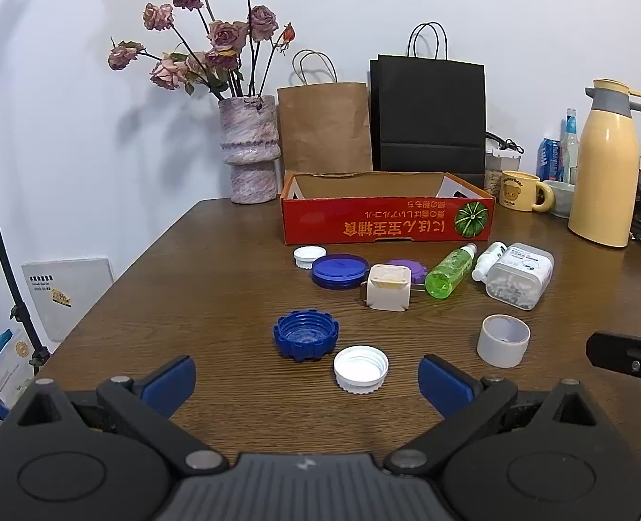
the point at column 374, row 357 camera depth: 10 in
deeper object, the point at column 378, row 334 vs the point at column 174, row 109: the point at column 174, row 109
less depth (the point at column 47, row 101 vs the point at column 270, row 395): the point at column 270, row 395
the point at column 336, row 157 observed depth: 30 in
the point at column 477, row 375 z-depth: 10 in
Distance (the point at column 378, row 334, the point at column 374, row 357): 2 in
